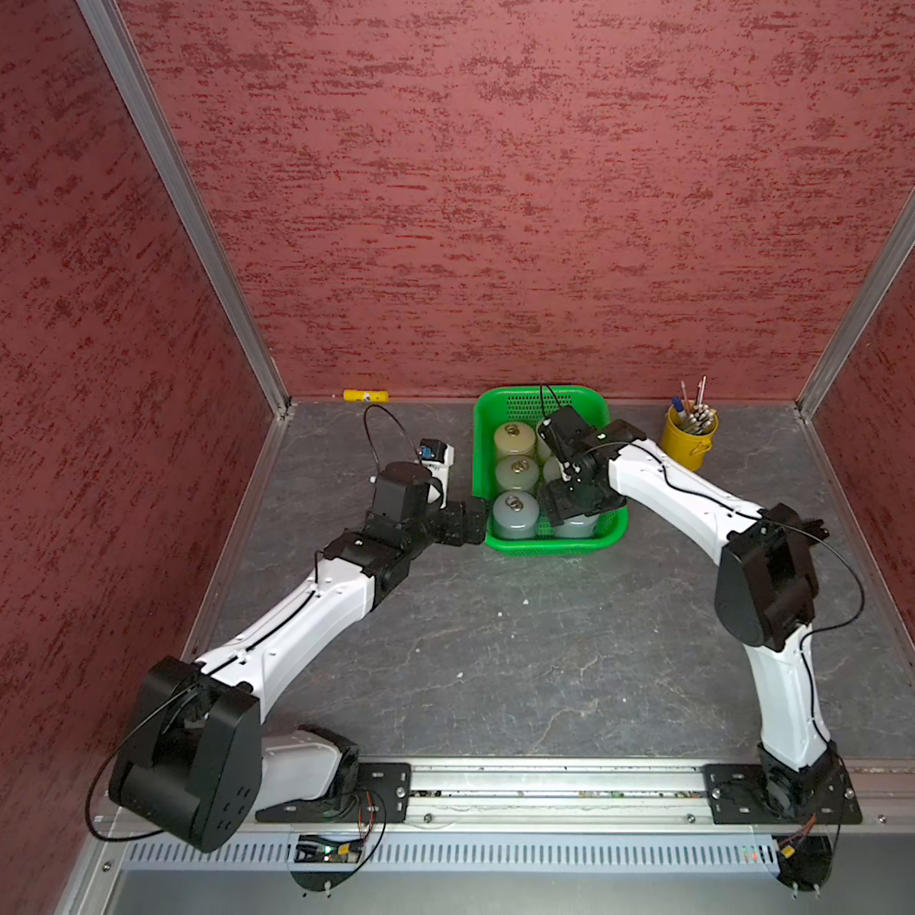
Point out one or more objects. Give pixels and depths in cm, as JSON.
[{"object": "green canister", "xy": [515, 473], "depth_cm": 99.7}, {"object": "pens in cup", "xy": [697, 418], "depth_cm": 97.6}, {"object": "aluminium front rail", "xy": [492, 791], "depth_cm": 76.8}, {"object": "yellow pen cup", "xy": [691, 448], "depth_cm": 105.1}]
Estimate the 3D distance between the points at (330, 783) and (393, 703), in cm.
19.4
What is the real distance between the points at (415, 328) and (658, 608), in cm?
70.6
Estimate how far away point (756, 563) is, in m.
0.531
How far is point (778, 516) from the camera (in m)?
0.558
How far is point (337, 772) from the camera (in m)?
0.647
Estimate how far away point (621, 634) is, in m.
0.901
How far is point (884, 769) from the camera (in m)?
0.788
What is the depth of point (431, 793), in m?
0.767
